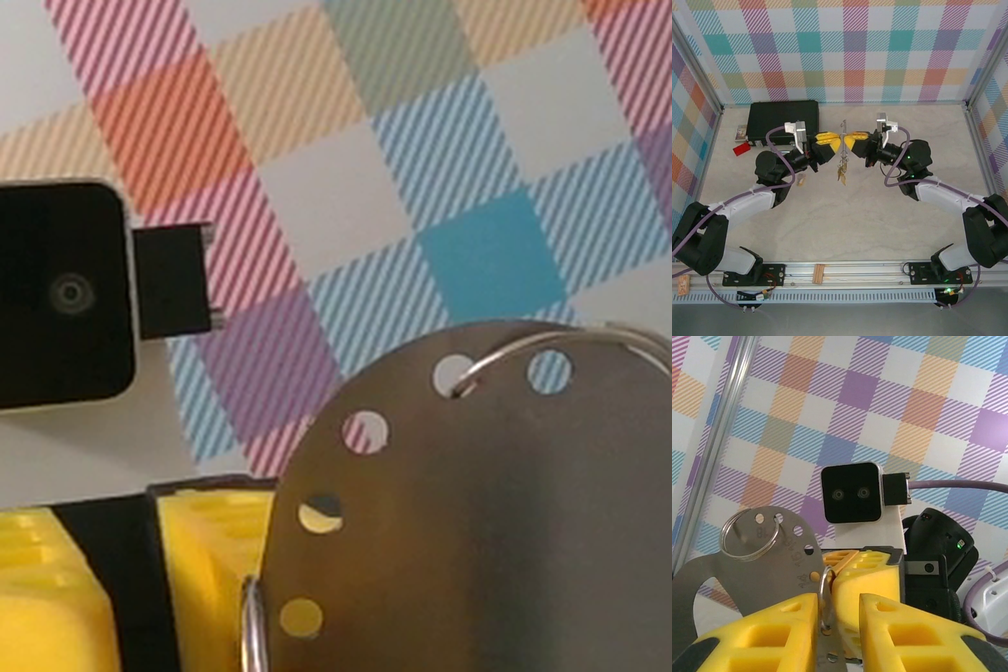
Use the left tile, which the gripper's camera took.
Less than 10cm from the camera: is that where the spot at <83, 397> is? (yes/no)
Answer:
no
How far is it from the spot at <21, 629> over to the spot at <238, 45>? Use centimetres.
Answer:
around 64cm
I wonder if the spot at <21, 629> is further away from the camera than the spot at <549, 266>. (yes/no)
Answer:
no
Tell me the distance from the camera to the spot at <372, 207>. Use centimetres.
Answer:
around 72cm
